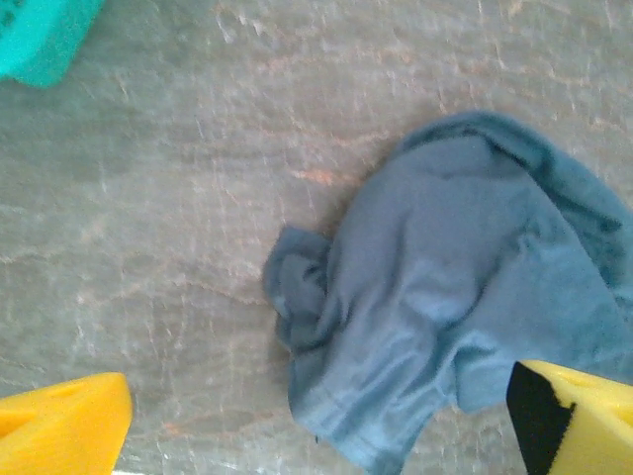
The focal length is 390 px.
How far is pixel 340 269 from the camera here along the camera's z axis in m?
0.25

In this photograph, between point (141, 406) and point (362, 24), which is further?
point (362, 24)

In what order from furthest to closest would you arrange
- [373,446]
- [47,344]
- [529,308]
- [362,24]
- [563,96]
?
[563,96] > [362,24] > [373,446] > [529,308] > [47,344]

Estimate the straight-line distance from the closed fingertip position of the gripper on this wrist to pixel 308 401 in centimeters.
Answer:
16.6

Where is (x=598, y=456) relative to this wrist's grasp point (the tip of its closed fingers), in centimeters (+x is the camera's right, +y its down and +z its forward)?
(4.7, 0.2, -2.9)

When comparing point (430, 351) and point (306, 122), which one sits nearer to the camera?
point (430, 351)

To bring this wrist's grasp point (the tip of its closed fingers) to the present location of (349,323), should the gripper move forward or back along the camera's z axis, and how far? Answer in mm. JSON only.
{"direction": "forward", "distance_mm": 149}

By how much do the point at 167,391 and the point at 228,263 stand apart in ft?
0.31

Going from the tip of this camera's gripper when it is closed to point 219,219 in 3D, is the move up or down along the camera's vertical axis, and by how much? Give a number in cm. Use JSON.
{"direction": "up", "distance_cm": 4.9}

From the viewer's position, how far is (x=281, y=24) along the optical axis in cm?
30.1

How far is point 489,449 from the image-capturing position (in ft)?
1.07

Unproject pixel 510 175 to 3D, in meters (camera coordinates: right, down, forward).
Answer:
(0.159, -0.050, 0.310)

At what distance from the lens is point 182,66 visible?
279mm

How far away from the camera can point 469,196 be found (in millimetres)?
292

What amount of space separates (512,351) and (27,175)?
1.107ft

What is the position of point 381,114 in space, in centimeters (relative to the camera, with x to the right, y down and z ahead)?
(5.7, -10.2, 31.9)

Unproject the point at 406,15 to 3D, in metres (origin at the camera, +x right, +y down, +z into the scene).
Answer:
(0.082, -0.192, 0.332)

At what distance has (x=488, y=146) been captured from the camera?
0.31 meters

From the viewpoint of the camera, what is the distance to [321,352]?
25.0 centimetres

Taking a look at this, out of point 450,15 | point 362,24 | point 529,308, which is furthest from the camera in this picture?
point 450,15

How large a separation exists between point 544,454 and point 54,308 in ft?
0.89

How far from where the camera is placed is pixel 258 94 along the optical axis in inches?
11.53

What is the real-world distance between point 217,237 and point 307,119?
0.375ft

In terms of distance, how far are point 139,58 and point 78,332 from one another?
0.19 meters

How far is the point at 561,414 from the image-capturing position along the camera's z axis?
0.243 ft

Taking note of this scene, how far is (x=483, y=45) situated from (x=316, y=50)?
0.530 ft

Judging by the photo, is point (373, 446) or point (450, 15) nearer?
point (373, 446)
